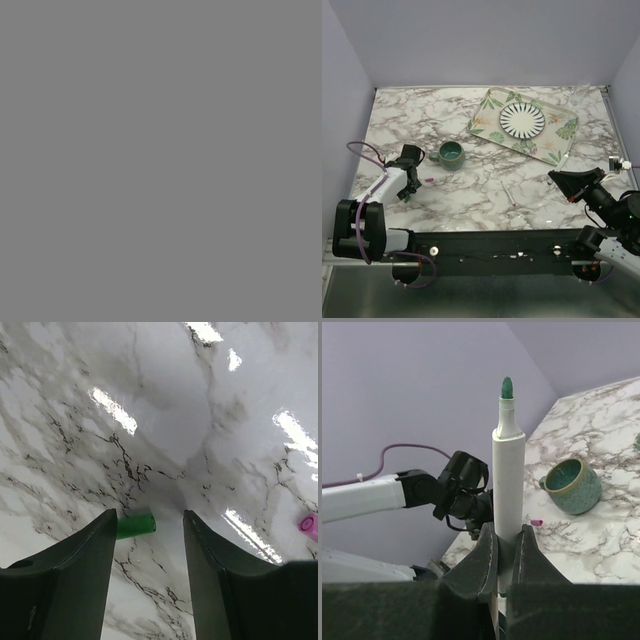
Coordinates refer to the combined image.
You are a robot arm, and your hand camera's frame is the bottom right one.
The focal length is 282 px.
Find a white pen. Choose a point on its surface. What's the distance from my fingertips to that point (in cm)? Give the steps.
Where the fingertips would meet: pixel (511, 532), depth ≈ 14.9 cm
White pen: pixel (507, 465), depth ≈ 10.6 cm
Forward = object depth - fingertip depth = 10.6 - 14.9 = -4.3 cm
Right of the fingertips ≈ 0.0 cm
Down from the fingertips ≈ -3.1 cm
Straight-line distance = √(forward² + right² + down²) = √((-4.3)² + 0.0² + (-3.1)²) = 5.3 cm
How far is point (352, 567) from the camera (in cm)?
48.1
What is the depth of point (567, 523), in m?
0.60
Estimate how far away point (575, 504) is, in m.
0.55
